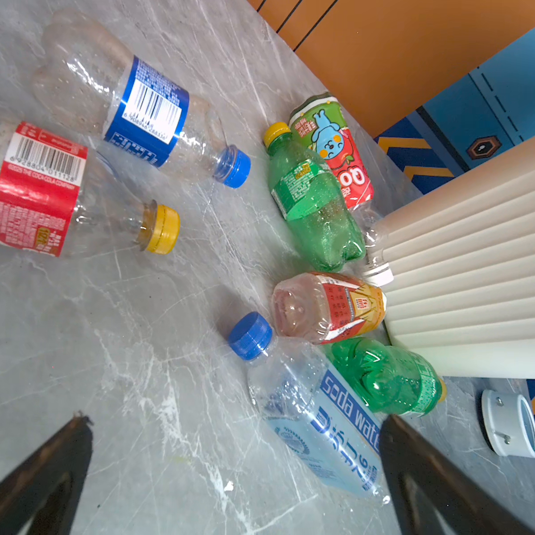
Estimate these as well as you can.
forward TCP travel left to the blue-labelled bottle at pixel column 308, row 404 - 3.2 inches.
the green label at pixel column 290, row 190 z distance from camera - 11.6 inches.
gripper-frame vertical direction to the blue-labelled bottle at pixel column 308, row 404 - Down.
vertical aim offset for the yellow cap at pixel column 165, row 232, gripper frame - Up by 0.7 inches.
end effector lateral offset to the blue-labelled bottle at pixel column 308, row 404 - Right by 2.0 inches.
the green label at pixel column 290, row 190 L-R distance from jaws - Right by 2.2 inches.
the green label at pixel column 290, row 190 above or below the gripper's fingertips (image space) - Above.
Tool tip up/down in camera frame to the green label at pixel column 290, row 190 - Up.
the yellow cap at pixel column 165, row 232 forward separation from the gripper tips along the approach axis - 4.6 inches.
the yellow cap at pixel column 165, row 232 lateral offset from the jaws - Left by 1.7 inches.
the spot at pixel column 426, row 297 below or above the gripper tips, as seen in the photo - Above.
